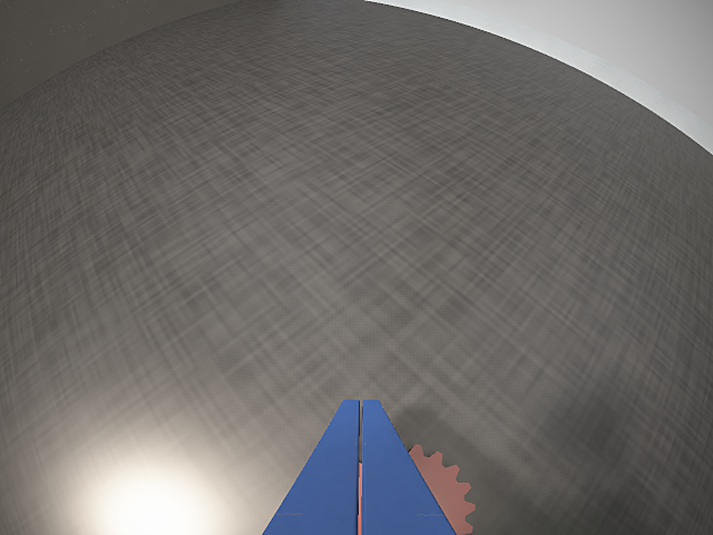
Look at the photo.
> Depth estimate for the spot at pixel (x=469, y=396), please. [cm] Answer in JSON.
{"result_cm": 14.5}
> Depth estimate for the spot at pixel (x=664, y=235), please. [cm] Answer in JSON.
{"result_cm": 21.1}
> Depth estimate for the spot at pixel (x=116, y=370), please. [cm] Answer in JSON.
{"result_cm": 14.6}
